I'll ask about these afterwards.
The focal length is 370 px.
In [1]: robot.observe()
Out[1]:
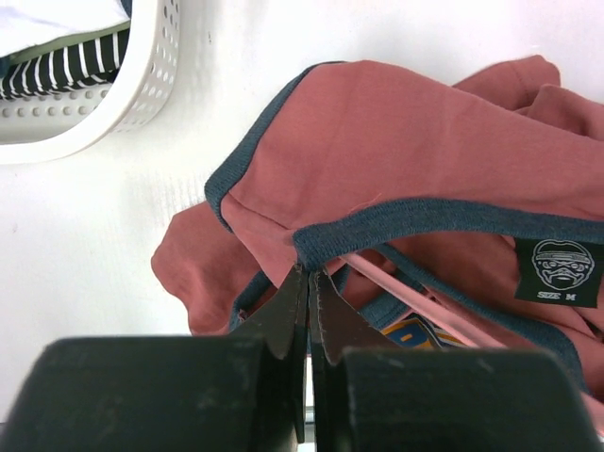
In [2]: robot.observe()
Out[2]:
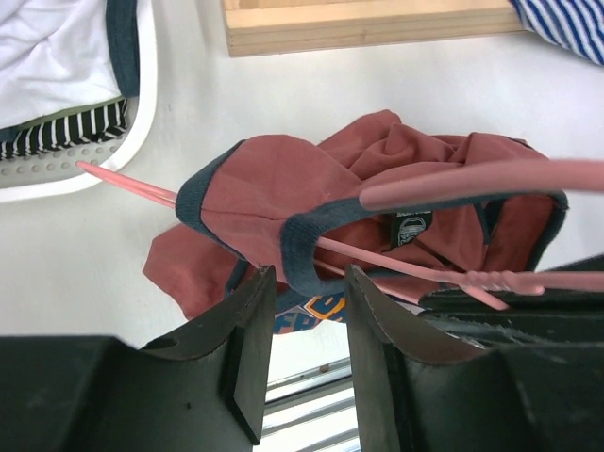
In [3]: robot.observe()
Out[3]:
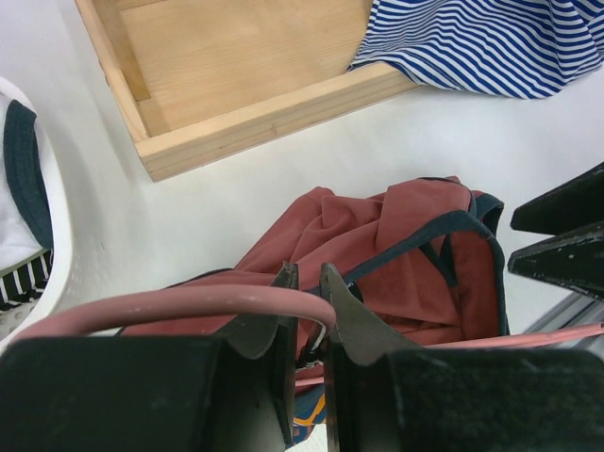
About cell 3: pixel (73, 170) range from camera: 358 mm
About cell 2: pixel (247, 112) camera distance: 356 mm
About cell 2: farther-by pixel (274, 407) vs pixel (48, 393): 318 mm
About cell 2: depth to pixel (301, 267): 171 mm
